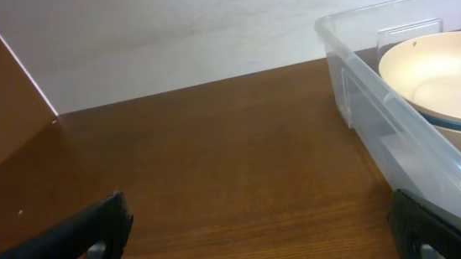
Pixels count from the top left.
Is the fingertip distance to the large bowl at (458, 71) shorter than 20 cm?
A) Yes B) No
B) No

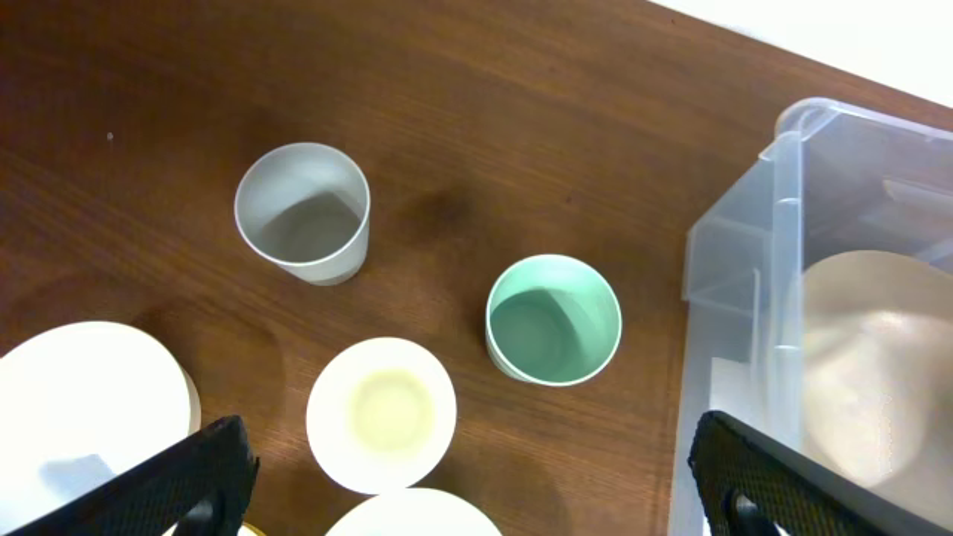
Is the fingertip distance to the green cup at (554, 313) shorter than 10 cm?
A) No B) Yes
A) No

